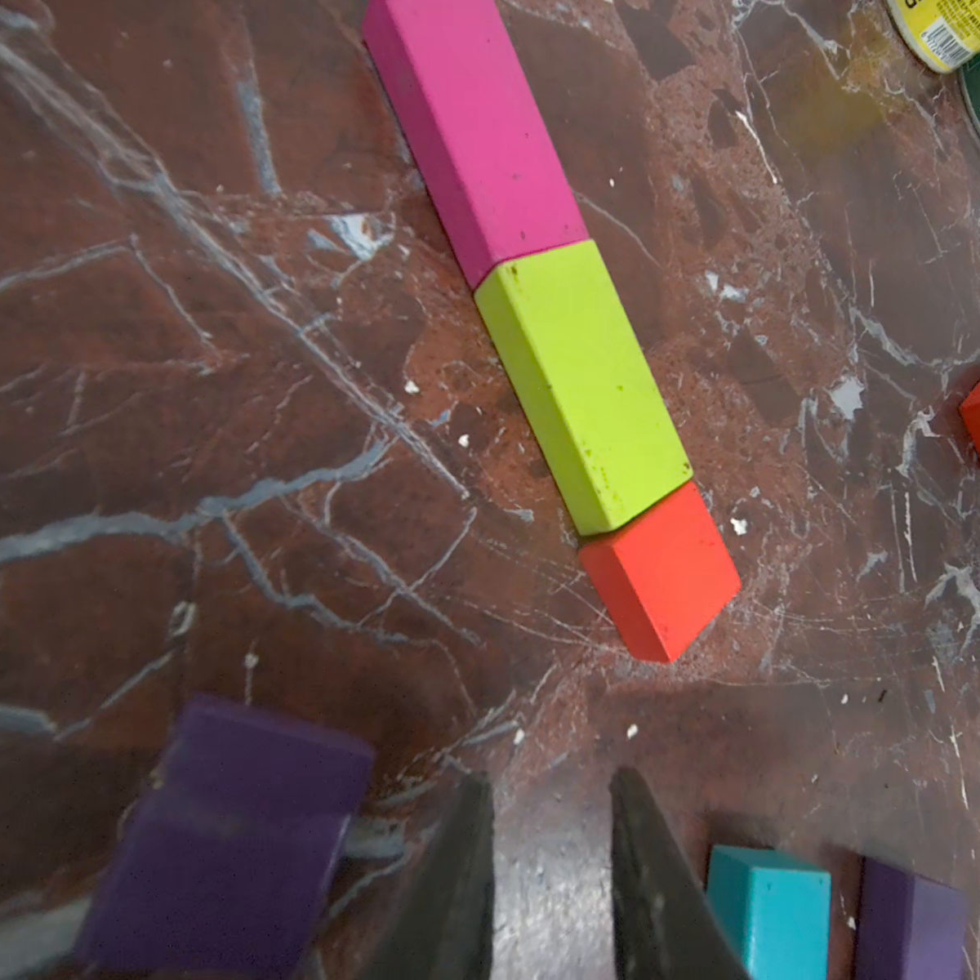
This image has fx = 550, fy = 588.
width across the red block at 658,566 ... 0.033 metres.
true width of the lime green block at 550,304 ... 0.032 metres.
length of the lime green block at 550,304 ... 0.059 metres.
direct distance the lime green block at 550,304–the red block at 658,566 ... 0.061 metres.
